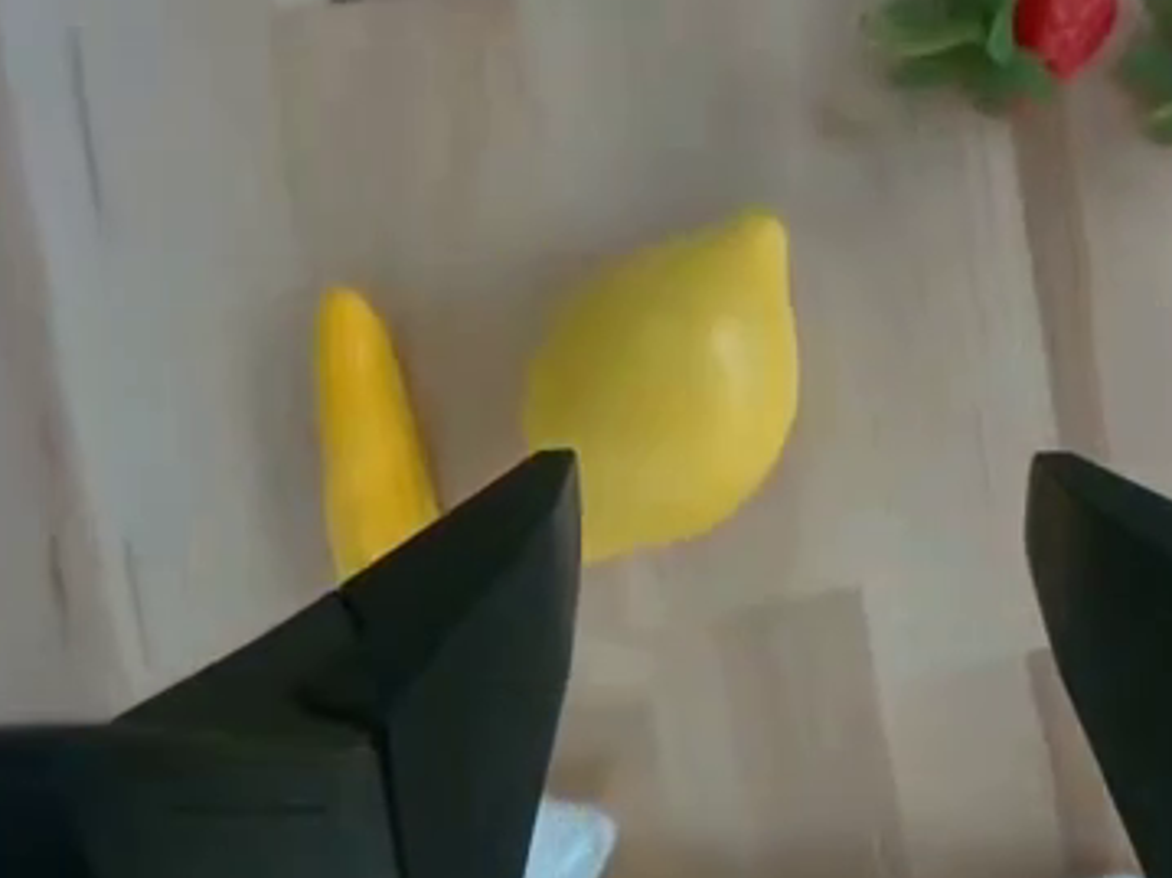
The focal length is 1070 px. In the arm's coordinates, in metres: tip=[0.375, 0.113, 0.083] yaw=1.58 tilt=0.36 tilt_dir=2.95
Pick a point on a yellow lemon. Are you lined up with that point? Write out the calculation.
Yellow lemon: at (667, 416)
Where the gripper would land: (773, 432)
Gap right in the image ≈ -0.016 m
Gap up in the image ≈ 0.003 m
Image right, in the arm's axes = (cos(yaw), sin(yaw)) = (cos(1.58), sin(1.58)) = (-0.009, 1.000)
Image up, in the arm's axes = (-sin(yaw), cos(yaw)) = (-1.000, -0.009)
Move = gap right × image right + gap up × image up = -0.016 × (-0.009, 1.000) + 0.003 × (-1.000, -0.009) = (-0.003, -0.016) m
Target = tip + move = (0.375, 0.113) + (-0.003, -0.016) = (0.372, 0.097) m
Length of the move = √((-0.003)² + (-0.016)²) = 0.016 m
Lined up (within 0.02 m)? 0.016 < 0.02, so yes
